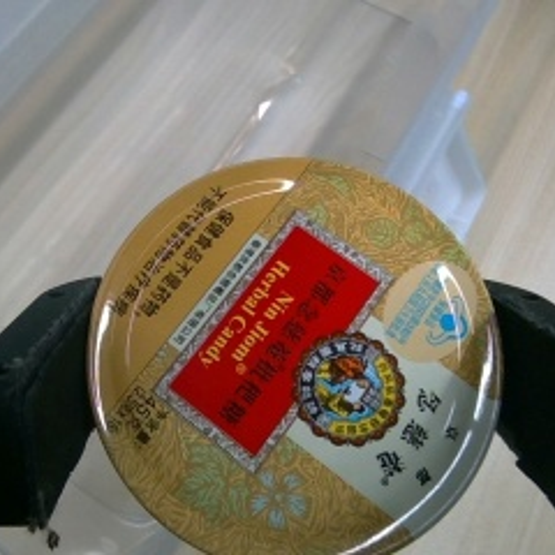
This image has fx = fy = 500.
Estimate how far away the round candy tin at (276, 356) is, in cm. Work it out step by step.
Actual size: about 6.4 cm
Edges: (93, 356), (498, 356)
Size in the image = 498 - 93 = 405 px
Distance = focal length * actual size / size in the image = 500 * 6.4 / 405 = 7.9 cm
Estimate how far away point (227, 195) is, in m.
0.084
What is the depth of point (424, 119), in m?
0.160
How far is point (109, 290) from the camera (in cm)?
8.1
